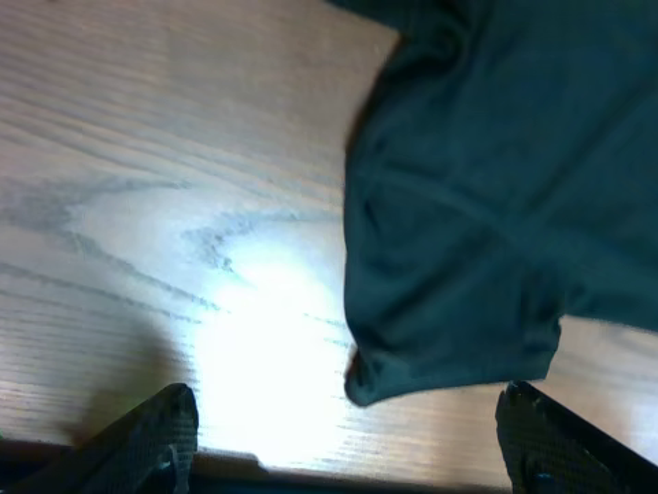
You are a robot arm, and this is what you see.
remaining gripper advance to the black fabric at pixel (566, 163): 21.7 cm
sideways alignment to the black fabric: 14.5 cm to the right
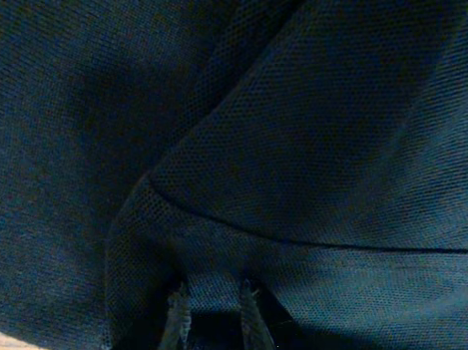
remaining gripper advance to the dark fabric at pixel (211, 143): 1.2 cm
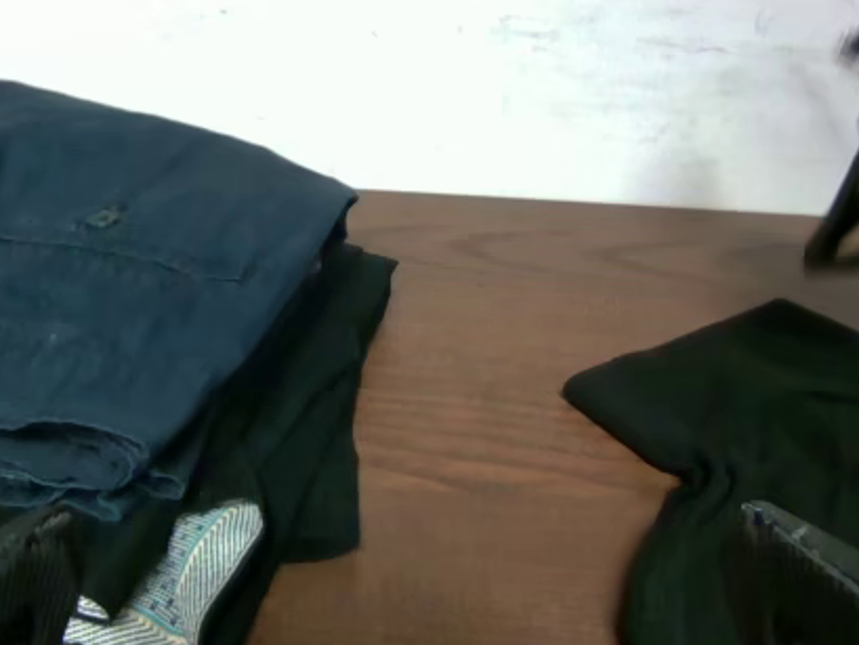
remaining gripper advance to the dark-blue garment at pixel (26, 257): 18.1 cm
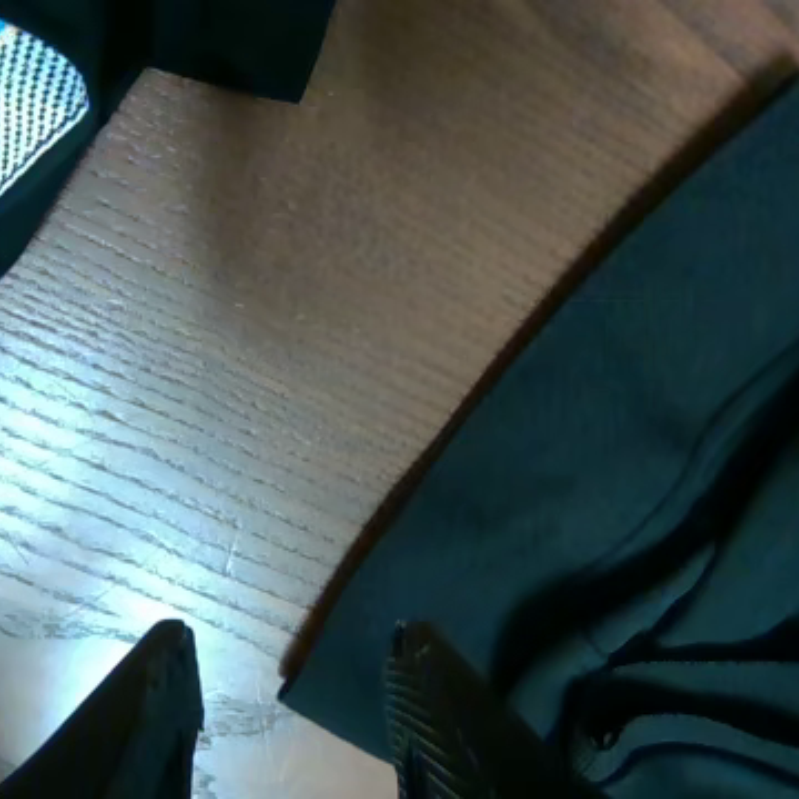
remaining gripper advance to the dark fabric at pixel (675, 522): 9.5 cm
